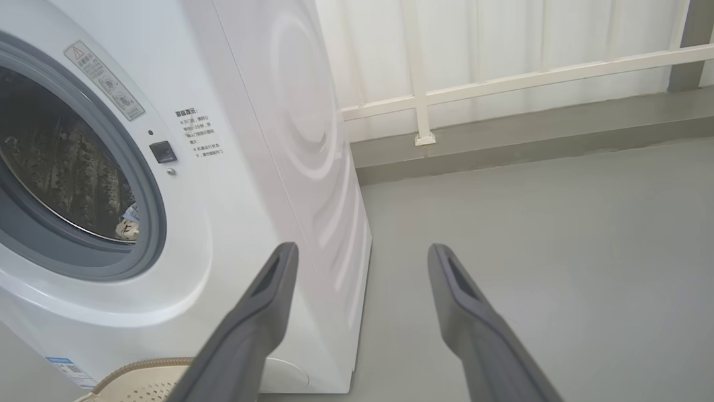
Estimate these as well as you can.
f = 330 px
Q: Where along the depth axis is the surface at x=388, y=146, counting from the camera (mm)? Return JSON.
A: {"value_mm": 1329}
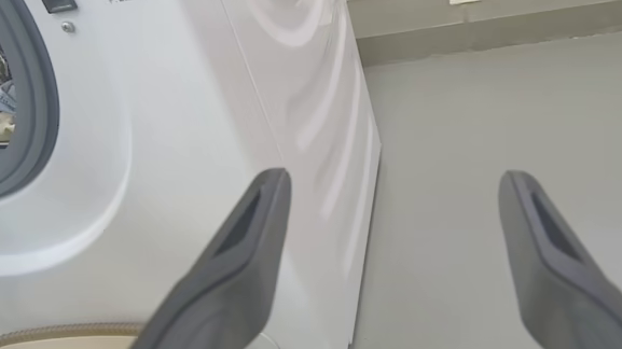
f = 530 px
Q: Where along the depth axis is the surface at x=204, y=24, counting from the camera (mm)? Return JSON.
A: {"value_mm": 374}
